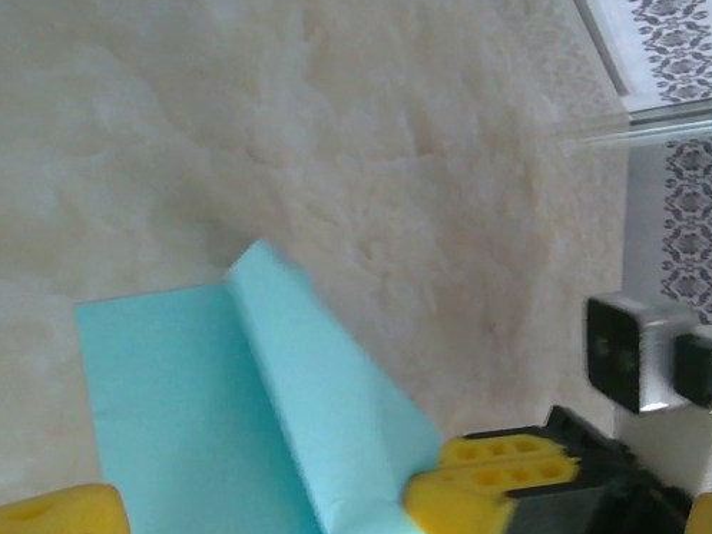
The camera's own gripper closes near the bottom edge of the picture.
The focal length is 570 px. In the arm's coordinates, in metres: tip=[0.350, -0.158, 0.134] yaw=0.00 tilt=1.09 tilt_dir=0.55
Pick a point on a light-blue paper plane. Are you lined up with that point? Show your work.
Light-blue paper plane: pixel (260, 444)
Spot straight below the gripper: (42, 440)
Error right in the picture: about 0.071 m
Error up in the picture: about -0.012 m
Picture right, in the arm's axes = (cos(yaw), sin(yaw)) = (cos(0.00), sin(0.00)) = (1.000, 0.000)
Picture up, in the arm's axes = (-sin(yaw), cos(yaw)) = (0.000, 1.000)
Move = error right * picture right + error up * picture up = 0.071 * (1.000, 0.000) + (-0.012) * (0.000, 1.000) = (0.071, -0.012) m
Goal = tip + move = (0.350, -0.158) + (0.071, -0.012) = (0.421, -0.170) m
Distance to move = sqrt(0.071^2 + (-0.012)^2) = 0.072 m
Lined up (within 0.02 m)? 0.072 >= 0.02, so no
